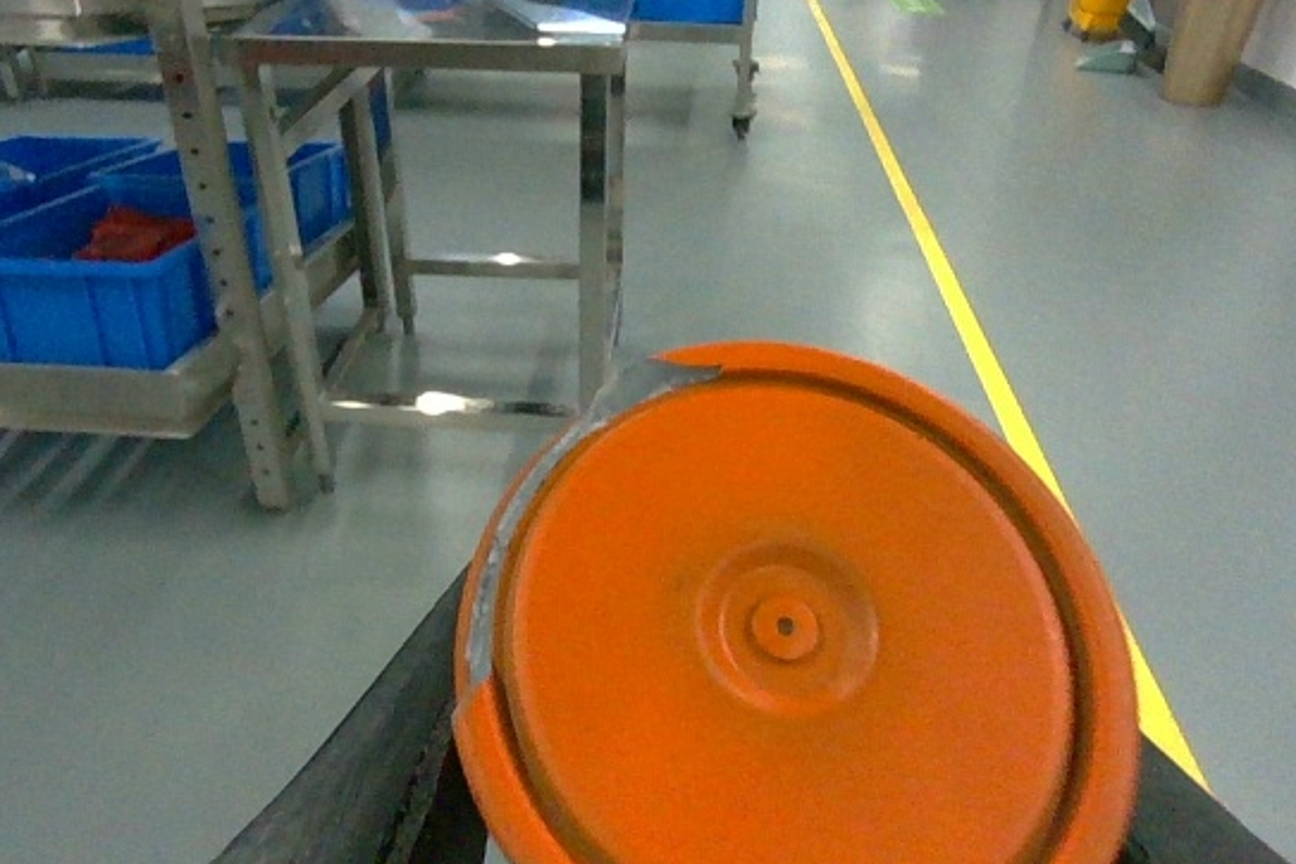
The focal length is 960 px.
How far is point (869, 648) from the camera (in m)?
0.067
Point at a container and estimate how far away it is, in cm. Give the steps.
Pixel: (784, 578)
Endpoints: (457, 631), (1122, 631)
Apparent span = 1122 - 457 = 665 px
Physical span ≈ 4.6 cm
Distance = focal length × physical span / apparent span = 960 × 4.6 / 665 = 6.6 cm
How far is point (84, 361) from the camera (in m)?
1.368
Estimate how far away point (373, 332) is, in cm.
220.0
